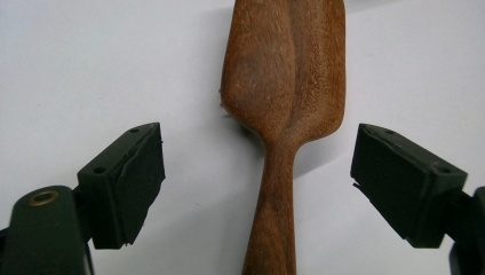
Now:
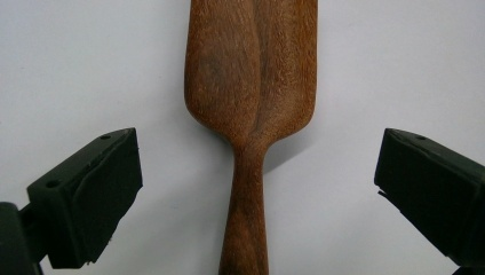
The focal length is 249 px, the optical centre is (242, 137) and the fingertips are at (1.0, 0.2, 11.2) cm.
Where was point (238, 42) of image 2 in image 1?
[275, 47]
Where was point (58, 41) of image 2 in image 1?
[105, 41]
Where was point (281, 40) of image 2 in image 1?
[315, 50]
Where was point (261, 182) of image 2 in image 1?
[291, 180]
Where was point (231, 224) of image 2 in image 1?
[259, 219]
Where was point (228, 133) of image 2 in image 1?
[261, 127]
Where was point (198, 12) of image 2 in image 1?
[239, 21]
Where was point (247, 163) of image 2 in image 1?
[279, 158]
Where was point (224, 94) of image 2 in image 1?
[261, 90]
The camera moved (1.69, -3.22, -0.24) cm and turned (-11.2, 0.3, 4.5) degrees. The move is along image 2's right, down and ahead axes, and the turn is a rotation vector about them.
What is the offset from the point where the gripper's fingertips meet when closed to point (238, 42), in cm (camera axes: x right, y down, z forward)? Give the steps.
Same point in image 1: (275, 47)
Lens distortion: small
With the camera's turn undone = (275, 47) rotated by (11.2, -0.3, -4.5) degrees = (267, -16)
Parallax in y = -16 - 42 = -58 px
Pixels from centre = -16 - 137 = -153 px
Depth = (focal length * move down - pixels from centre * move ahead) / parallax = (249 * (-3.22) - (-153) * (-0.24)) / (-58) = (-801.78 - 36.72) / (-58) = -838.5 / (-58) = 14.5 cm
Right of the camera = (x - centre x) * depth / focal length = (238 - 242) * 14.5 / 249 = -0.2 cm
Down from the camera = (y - centre y) * depth / focal length = (42 - 137) * 14.5 / 249 = -5.5 cm
From the fingertips = (right, down, depth) - fingertips = (-0.2, -5.5, 14.5) - (1.0, 0.2, 11.2) = (-1.2, -5.7, 3.3) cm
Between the fingers? no
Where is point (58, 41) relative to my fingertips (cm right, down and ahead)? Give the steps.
Same point in image 1: (105, 41)
Lens distortion: small
With the camera's turn undone = (105, 41) rotated by (11.2, -0.3, -4.5) degrees = (80, -8)
Parallax in y = -8 - 41 = -49 px
Pixels from centre = -8 - 137 = -145 px
Depth = (focal length * move down - pixels from centre * move ahead) / parallax = (249 * (-3.22) - (-145) * (-0.24)) / (-49) = (-801.78 - 34.8) / (-49) = -836.58 / (-49) = 17.1 cm
Right of the camera ~ -12.8 cm
Down from the camera ~ -6.7 cm
From the fingertips = (right, down, depth) - fingertips = (-12.8, -6.7, 17.1) - (1.0, 0.2, 11.2) = (-13.8, -6.9, 5.9) cm
Between the fingers? no
